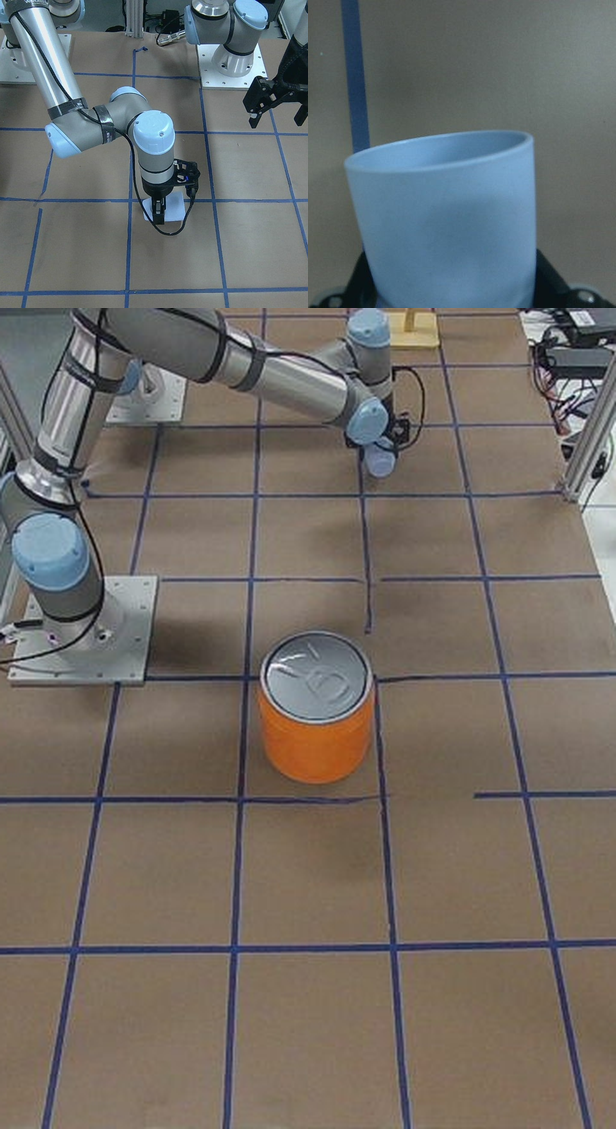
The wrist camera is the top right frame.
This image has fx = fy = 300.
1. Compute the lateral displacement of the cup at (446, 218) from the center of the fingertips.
Left 4 millimetres.
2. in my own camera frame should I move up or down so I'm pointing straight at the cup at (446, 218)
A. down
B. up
B.
